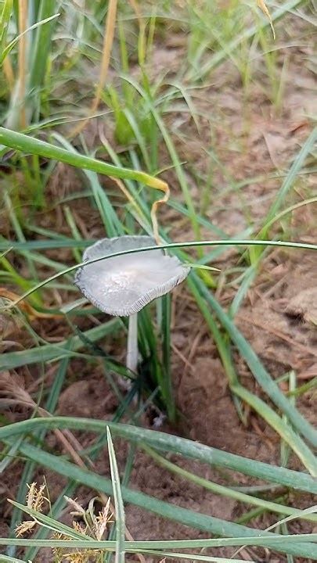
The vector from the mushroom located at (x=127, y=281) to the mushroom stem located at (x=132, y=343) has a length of 1.0 inches.
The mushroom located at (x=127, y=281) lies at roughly 11.0 inches from the camera.
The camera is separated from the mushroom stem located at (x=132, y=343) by 11.6 inches.
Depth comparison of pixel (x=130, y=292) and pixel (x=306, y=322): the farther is pixel (x=306, y=322).
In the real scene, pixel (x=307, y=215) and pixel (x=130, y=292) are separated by 4.3 inches, point to point.
